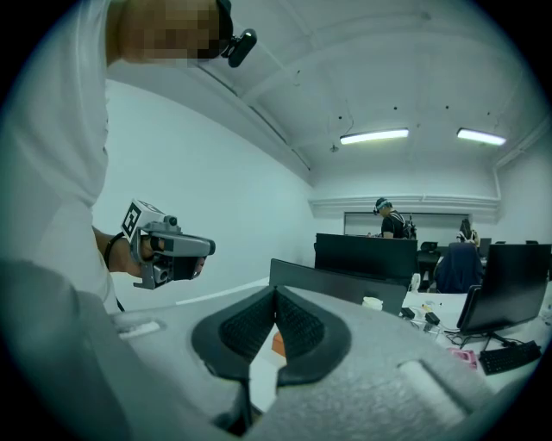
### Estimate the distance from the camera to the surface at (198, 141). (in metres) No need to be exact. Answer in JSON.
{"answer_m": 1.2}

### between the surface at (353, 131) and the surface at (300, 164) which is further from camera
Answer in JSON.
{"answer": "surface at (300, 164)"}

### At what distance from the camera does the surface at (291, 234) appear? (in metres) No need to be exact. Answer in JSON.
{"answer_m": 2.8}

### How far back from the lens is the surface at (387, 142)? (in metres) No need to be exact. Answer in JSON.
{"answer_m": 2.3}

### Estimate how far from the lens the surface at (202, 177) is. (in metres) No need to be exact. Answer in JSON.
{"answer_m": 1.3}

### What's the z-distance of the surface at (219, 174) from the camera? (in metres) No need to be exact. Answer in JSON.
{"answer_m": 1.5}

